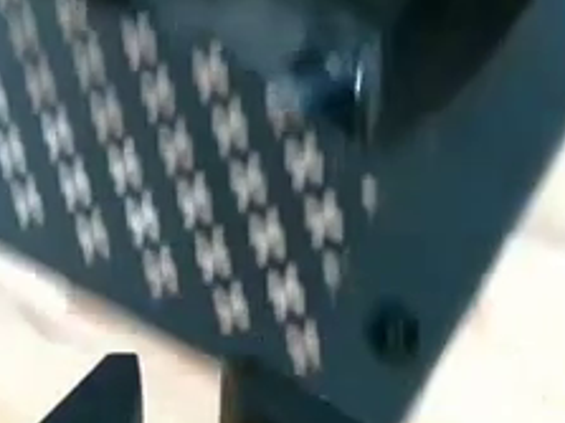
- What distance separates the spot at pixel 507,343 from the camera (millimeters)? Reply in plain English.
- The spot at pixel 507,343 lies at roughly 295 mm from the camera.
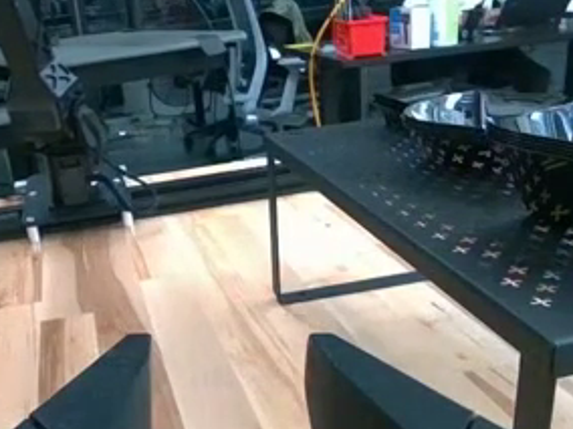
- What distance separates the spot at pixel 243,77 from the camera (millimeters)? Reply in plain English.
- The spot at pixel 243,77 lies at roughly 3332 mm from the camera.
